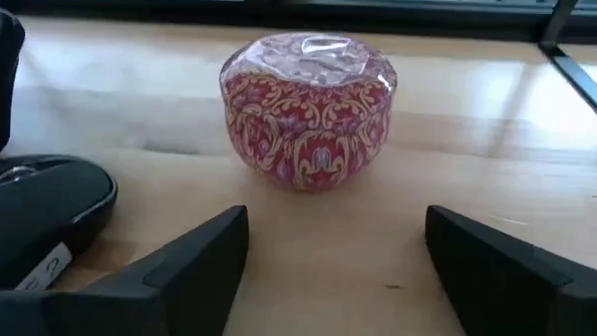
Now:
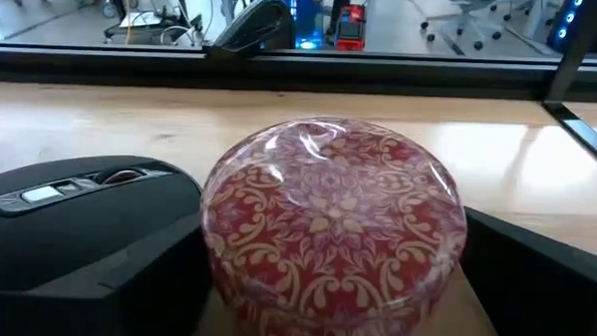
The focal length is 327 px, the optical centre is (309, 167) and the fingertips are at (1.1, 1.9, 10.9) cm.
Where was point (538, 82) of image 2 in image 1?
[536, 25]
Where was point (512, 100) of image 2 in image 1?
[513, 42]
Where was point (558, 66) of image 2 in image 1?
[553, 10]
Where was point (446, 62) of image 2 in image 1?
[455, 5]
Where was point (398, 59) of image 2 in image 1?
[410, 3]
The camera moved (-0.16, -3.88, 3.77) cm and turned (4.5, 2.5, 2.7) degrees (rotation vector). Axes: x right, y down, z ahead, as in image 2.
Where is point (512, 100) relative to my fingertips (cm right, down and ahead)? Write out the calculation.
In image 1: (513, 42)
Lens distortion: small
Without the rotation = (513, 42) rotated by (-4.5, -2.5, -2.7) degrees = (483, 65)
Shift in y = 65 - 100 = -35 px
Pixels from centre = 65 - 167 = -102 px
Depth = (focal length * move down - pixels from centre * move ahead) / shift = (327 * (-3.88) - (-102) * 3.77) / (-35) = (-1268.76 - (-384.54)) / (-35) = -884.22 / (-35) = 25.3 cm
Right of the camera ~ 15.9 cm
Down from the camera ~ -5.2 cm
From the fingertips = (right, down, depth) - fingertips = (15.9, -5.2, 25.3) - (1.1, 1.9, 10.9) = (14.8, -7.1, 14.4) cm
Would the fingertips close on that exact spot? no
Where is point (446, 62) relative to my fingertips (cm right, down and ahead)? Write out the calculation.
In image 1: (455, 5)
Lens distortion: small
Without the rotation = (455, 5) rotated by (-4.5, -2.5, -2.7) degrees = (427, 32)
Shift in y = 32 - 62 = -30 px
Pixels from centre = 32 - 167 = -135 px
Depth = (focal length * move down - pixels from centre * move ahead) / shift = (327 * (-3.88) - (-135) * 3.77) / (-30) = (-1268.76 - (-508.95)) / (-30) = -759.81 / (-30) = 25.3 cm
Right of the camera ~ 10.8 cm
Down from the camera ~ -8.2 cm
From the fingertips = (right, down, depth) - fingertips = (10.8, -8.2, 25.3) - (1.1, 1.9, 10.9) = (9.7, -10.1, 14.4) cm
Would the fingertips close on that exact spot? no
